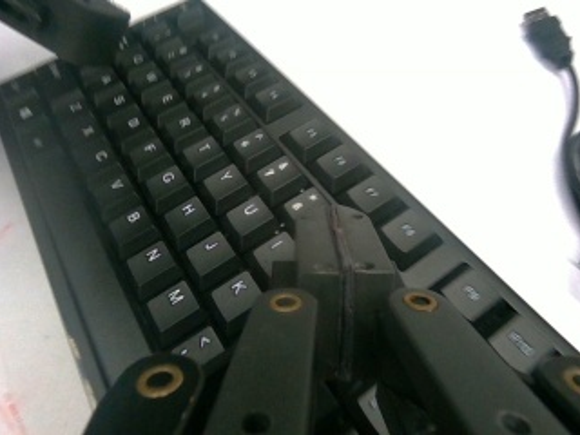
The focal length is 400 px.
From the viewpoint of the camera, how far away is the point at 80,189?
161mm

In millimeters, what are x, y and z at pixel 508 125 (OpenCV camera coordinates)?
(105, -44, 188)

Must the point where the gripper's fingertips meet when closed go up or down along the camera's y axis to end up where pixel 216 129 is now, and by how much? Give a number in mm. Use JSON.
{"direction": "up", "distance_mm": 44}

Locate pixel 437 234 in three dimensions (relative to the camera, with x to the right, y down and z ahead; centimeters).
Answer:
(5.1, 0.6, 13.6)

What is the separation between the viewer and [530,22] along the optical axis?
219 millimetres

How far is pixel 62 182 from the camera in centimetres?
16.2

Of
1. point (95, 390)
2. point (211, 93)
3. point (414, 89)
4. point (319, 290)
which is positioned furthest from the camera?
point (414, 89)

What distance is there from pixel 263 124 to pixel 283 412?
141 millimetres

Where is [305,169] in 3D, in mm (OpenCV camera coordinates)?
(6, -19, 156)

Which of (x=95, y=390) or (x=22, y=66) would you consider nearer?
(x=95, y=390)

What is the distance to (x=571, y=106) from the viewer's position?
192mm

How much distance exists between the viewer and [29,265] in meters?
0.163

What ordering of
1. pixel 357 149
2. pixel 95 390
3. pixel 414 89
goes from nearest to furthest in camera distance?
pixel 95 390
pixel 357 149
pixel 414 89

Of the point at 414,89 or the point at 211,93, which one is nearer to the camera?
the point at 211,93

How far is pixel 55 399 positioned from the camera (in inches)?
5.29

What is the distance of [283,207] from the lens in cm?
14.4

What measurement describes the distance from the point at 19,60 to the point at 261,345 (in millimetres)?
264

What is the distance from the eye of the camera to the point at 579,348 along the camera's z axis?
133 mm

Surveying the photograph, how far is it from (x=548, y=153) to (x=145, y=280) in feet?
0.589

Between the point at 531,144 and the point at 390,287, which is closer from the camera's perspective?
the point at 390,287

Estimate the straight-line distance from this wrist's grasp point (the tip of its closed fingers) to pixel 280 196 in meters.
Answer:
0.041

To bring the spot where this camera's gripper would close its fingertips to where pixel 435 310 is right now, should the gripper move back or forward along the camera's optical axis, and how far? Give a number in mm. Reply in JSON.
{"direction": "back", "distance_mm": 44}

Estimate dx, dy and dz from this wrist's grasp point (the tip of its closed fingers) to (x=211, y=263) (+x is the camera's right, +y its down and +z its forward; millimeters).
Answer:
(-36, 9, 22)

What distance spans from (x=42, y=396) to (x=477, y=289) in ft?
0.489

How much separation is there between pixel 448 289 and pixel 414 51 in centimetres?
15.3

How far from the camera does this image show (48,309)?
152 millimetres

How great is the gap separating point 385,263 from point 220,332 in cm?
6.9
